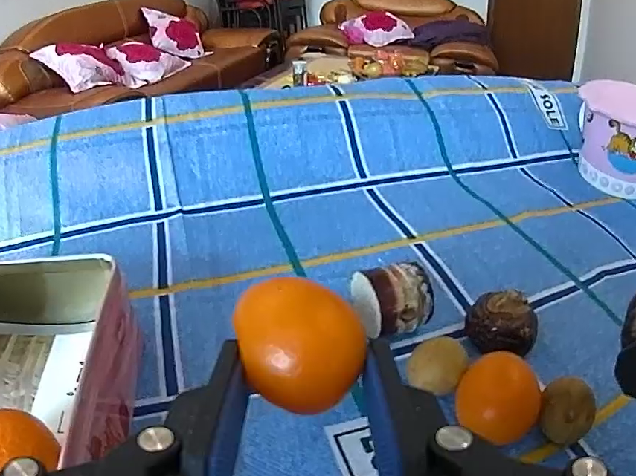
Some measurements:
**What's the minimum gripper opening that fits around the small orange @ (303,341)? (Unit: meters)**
The small orange @ (303,341): about 0.035 meters.

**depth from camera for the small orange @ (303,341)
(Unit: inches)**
That's 4.1 inches.

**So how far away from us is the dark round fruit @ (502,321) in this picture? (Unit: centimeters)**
Roughly 19.6 centimeters from the viewpoint.

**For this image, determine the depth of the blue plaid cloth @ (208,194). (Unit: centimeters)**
It's roughly 32.4 centimeters from the lens.

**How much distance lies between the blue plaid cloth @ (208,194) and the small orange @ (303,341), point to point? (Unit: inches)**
They're about 9.3 inches apart.

